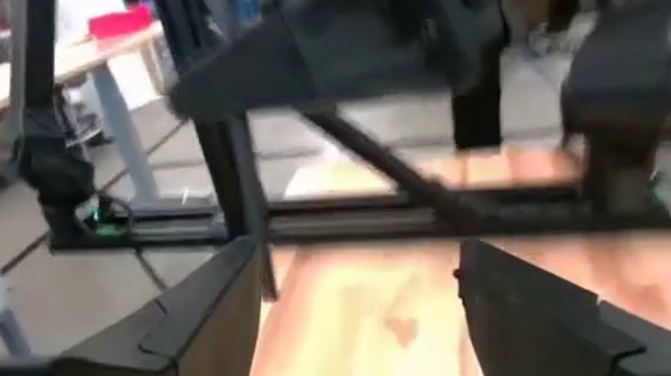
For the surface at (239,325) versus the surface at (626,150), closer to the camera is the surface at (239,325).
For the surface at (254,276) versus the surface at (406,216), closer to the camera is the surface at (254,276).
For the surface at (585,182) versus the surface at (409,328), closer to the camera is the surface at (409,328).
